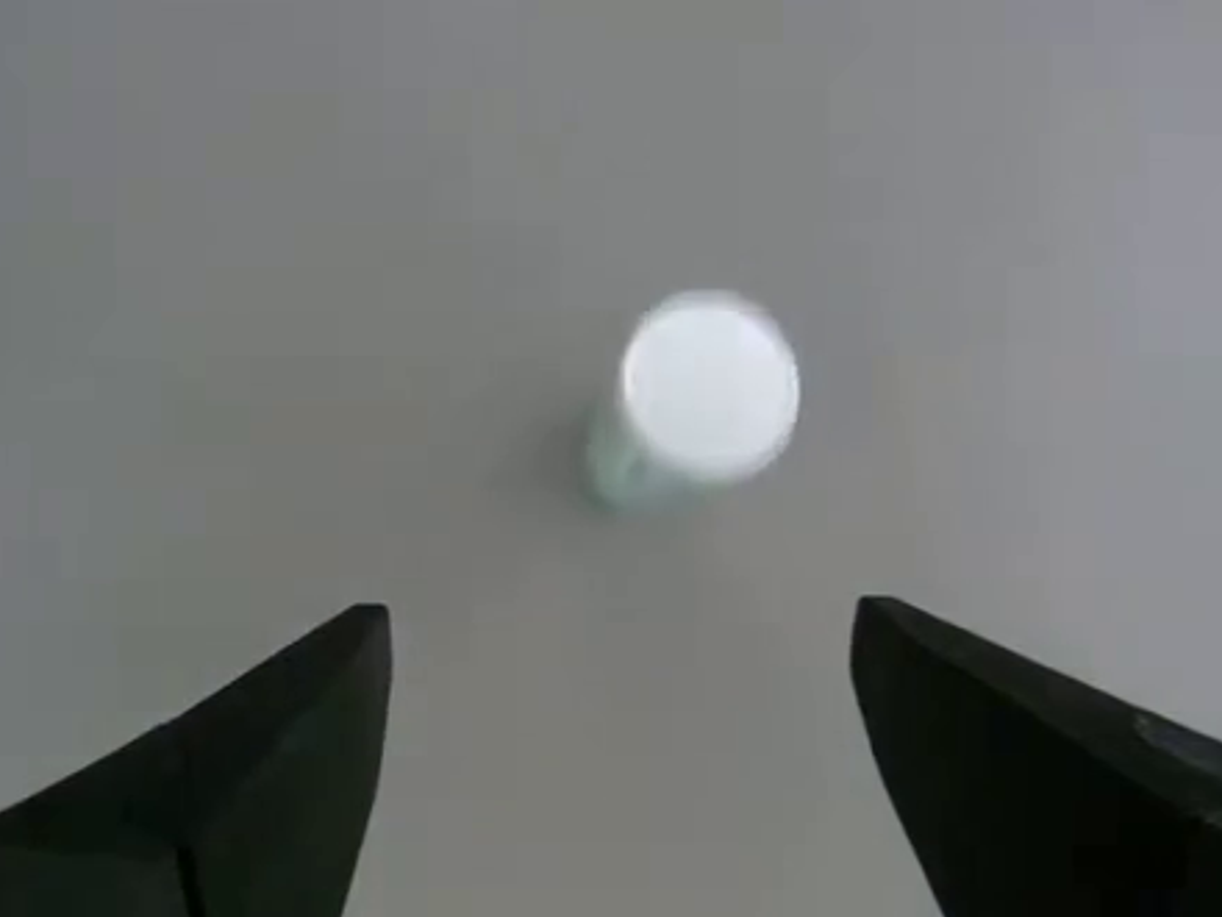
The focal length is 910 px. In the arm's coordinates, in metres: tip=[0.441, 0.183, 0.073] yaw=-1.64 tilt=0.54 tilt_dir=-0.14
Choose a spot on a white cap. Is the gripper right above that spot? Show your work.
White cap: at (706, 384)
Going straight down, the gripper lands at: (592, 650)
Offset right in the picture ≈ 0.011 m
Offset up in the picture ≈ 0.036 m
Picture right, in the arm's axes = (cos(yaw), sin(yaw)) = (cos(-1.64), sin(-1.64)) = (-0.069, -0.998)
Picture up, in the arm's axes = (-sin(yaw), cos(yaw)) = (0.998, -0.069)
Move = offset right × picture right + offset up × picture up = 0.011 × (-0.069, -0.998) + 0.036 × (0.998, -0.069) = (0.035, -0.013) m
New position = tip + move = (0.441, 0.183) + (0.035, -0.013) = (0.476, 0.170) m
Length of the move = √(0.035² + (-0.013)²) = 0.037 m
Lined up (within 0.02 m)? 0.037 ≥ 0.02, so no
